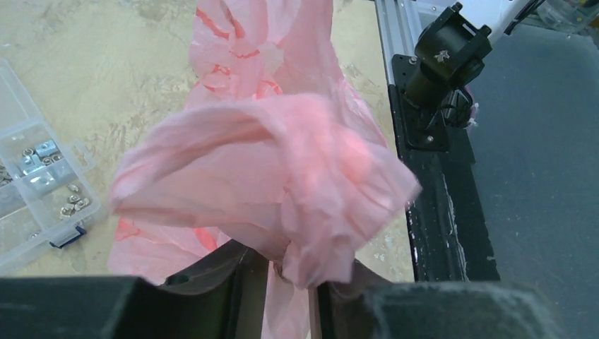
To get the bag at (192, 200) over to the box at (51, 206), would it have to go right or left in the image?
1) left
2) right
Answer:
1)
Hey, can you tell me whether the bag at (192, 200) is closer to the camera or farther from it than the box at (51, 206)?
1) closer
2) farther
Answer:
1)
